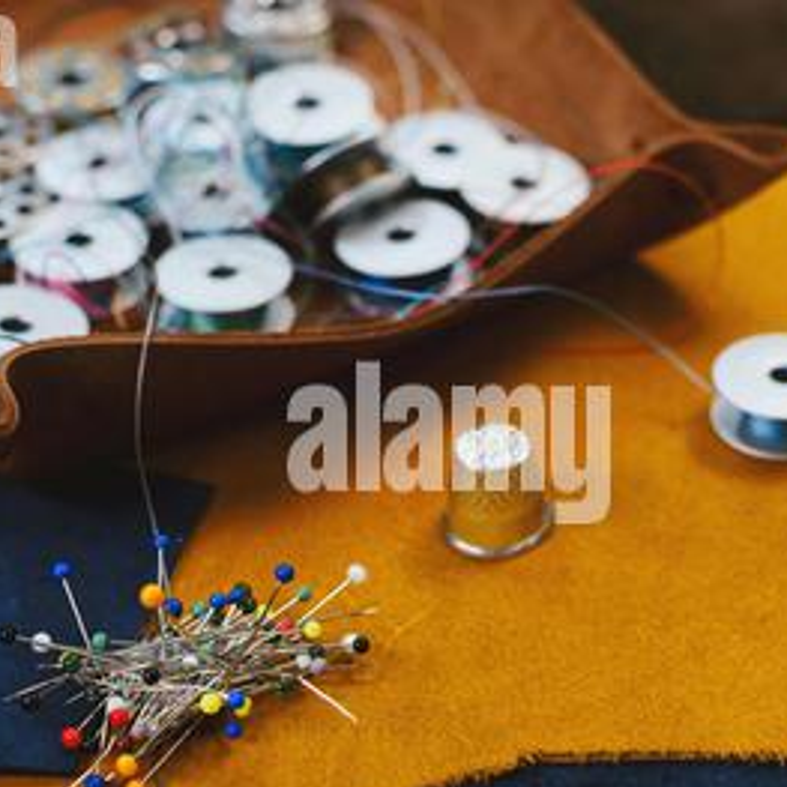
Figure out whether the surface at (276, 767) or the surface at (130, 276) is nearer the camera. That would be the surface at (276, 767).
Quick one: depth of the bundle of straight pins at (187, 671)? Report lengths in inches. 13.4 inches from the camera.
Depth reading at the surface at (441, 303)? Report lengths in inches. Roughly 14.8 inches.
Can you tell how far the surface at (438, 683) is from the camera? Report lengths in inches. The depth is 13.6 inches.
